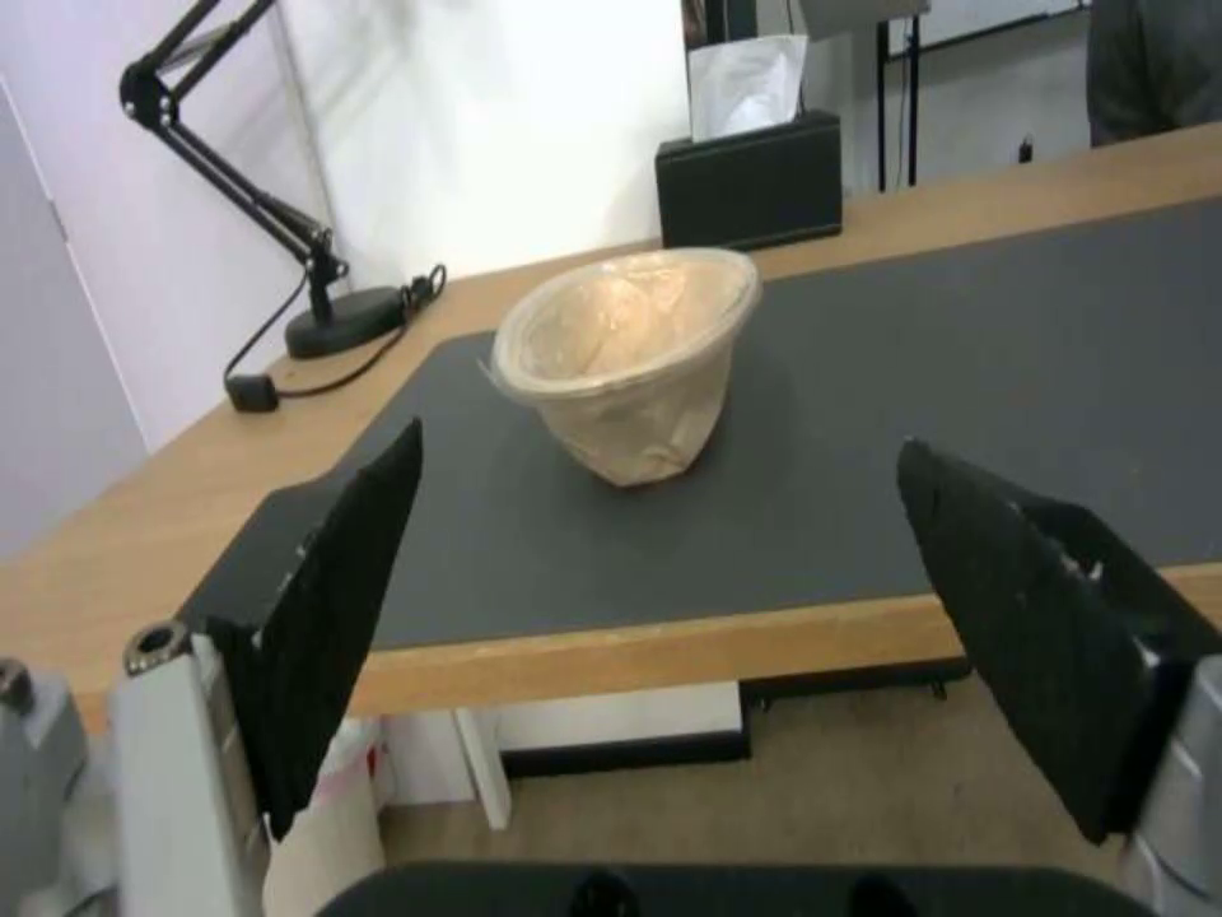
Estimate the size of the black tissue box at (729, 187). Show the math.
Physical size ≈ 19.5 cm
Edge pixels: (658, 198), (840, 171)
Apparent size = √((840 − 658)² + (198 − 171)²) = 184 px
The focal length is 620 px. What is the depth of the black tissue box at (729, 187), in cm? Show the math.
Depth = focal length × physical size ÷ apparent size = 620 × 19.5 ÷ 184 = 65.7 cm
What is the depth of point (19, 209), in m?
0.842
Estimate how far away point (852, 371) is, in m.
0.412
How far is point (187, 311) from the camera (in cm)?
92.9
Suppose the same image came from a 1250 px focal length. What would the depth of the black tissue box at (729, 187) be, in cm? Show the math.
Depth = focal length × physical size ÷ apparent size = 1250 × 19.5 ÷ 184 = 132.5 cm
